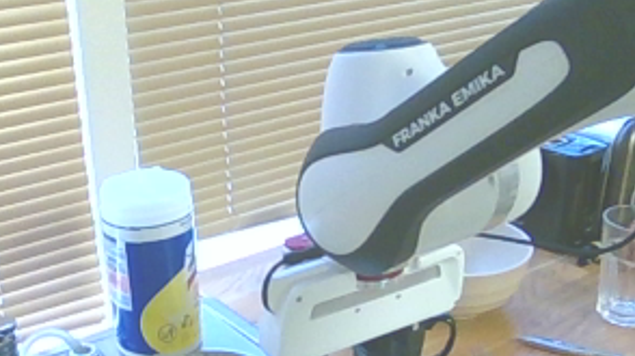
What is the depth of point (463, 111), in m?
0.460
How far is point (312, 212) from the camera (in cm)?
55.1
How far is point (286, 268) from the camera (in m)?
0.674
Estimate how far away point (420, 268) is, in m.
0.731
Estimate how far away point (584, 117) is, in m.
0.423
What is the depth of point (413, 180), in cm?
49.3
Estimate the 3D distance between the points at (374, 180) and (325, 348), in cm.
23.4
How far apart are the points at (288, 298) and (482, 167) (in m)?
0.241
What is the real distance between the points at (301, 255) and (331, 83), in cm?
13.8
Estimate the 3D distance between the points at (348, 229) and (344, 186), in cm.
2.7
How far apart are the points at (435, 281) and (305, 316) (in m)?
0.137
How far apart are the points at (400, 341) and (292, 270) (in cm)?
15.5
